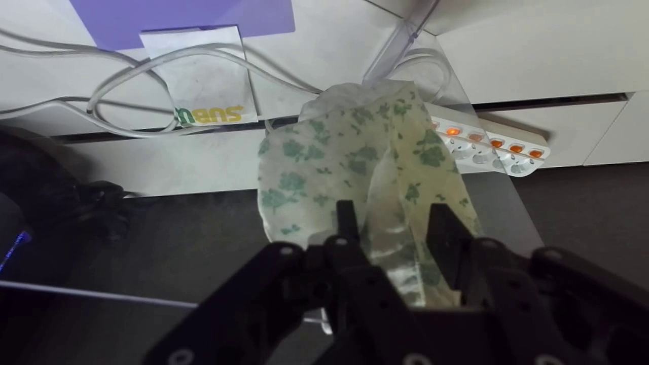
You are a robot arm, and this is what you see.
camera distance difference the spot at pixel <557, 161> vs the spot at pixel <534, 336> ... 25 inches.
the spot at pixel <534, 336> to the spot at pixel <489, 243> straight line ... 2 inches.
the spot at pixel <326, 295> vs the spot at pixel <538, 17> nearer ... The spot at pixel <326, 295>.
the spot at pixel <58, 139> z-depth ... 24 inches.
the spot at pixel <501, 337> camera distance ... 3 inches.
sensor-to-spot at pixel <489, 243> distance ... 5 inches.
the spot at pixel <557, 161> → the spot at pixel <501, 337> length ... 29 inches.
